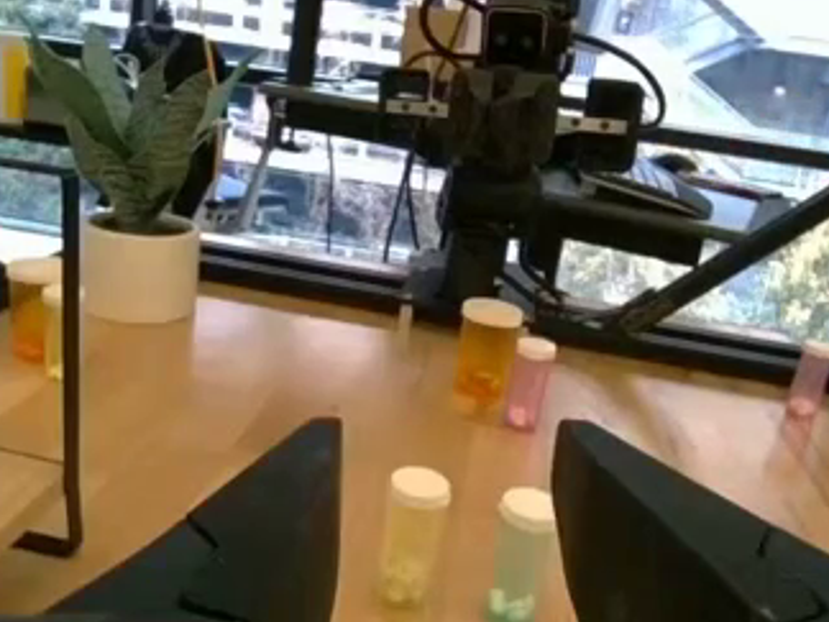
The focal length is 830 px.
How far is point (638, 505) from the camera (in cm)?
7.9
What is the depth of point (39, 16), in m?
2.92
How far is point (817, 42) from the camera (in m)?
1.39
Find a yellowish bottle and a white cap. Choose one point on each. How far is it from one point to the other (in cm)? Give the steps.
Yellowish bottle: at (418, 490), depth ≈ 36.8 cm
White cap: at (528, 502), depth ≈ 36.8 cm
Offset across the image ≈ 4.9 cm
Depth offset = 36.8 − 36.8 = 0.0 cm
Distance = √(offset across the image² + depth offset²) = √(4.9² + 0.0²) = 4.9 cm
